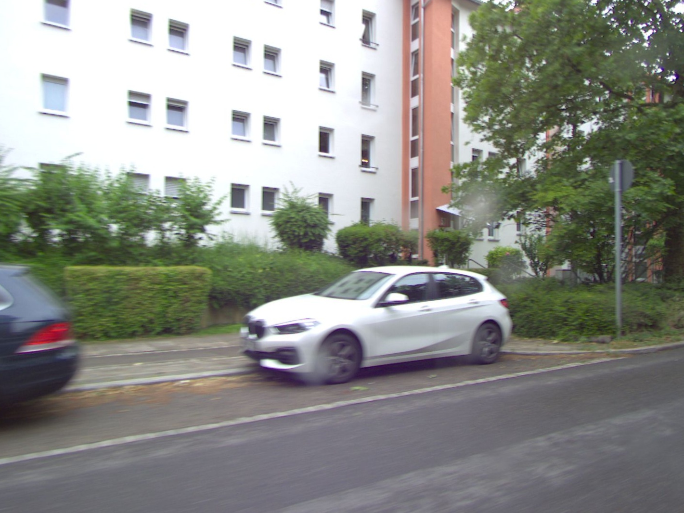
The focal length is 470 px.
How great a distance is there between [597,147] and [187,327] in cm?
1066

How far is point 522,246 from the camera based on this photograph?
20792 mm

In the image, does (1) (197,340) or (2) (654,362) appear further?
(1) (197,340)

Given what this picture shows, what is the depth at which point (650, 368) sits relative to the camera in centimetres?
688

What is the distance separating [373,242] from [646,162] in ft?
23.8

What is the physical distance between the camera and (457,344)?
7071 mm

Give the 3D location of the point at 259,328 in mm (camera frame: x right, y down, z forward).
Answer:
(-1037, 868, 5902)

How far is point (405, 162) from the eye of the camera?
2181 cm

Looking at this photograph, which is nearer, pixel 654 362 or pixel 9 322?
pixel 9 322

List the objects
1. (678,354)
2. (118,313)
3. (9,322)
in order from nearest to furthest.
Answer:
(9,322) → (678,354) → (118,313)

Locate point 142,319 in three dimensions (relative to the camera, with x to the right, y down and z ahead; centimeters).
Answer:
(-453, 138, 1056)

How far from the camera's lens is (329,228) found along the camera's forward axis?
16.1 metres

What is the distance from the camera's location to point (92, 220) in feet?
33.9

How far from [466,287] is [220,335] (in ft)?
19.1

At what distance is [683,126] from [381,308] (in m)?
8.45

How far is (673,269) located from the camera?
12.9 meters

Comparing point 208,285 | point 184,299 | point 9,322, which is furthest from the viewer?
point 208,285

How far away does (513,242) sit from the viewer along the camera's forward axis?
24550 mm

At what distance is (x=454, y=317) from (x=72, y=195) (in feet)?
29.1

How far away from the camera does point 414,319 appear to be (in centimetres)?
656

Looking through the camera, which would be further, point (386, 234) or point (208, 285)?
point (386, 234)

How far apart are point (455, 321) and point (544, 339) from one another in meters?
2.92

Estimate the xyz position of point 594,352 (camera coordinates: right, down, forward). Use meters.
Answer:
(4.03, 1.47, 7.76)
